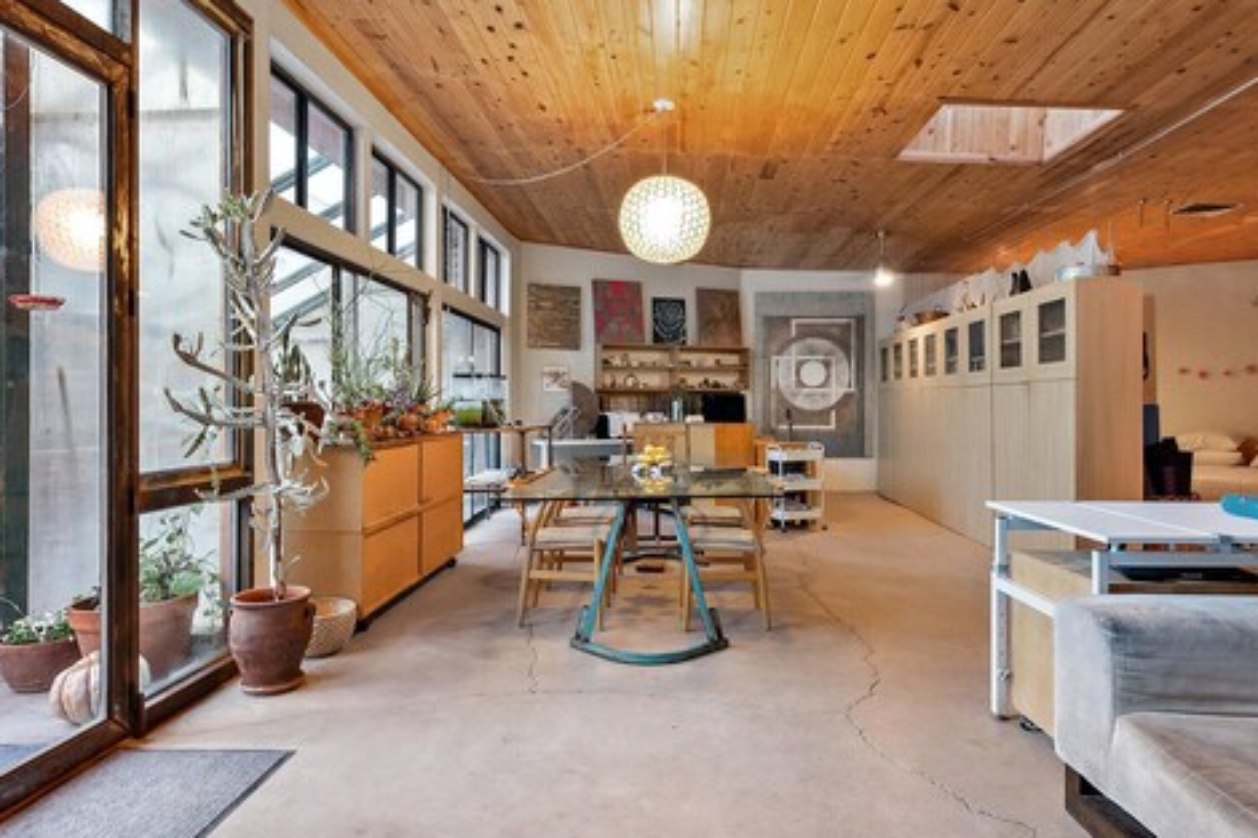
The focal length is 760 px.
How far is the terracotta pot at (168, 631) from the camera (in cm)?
293.6
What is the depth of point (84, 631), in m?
2.76
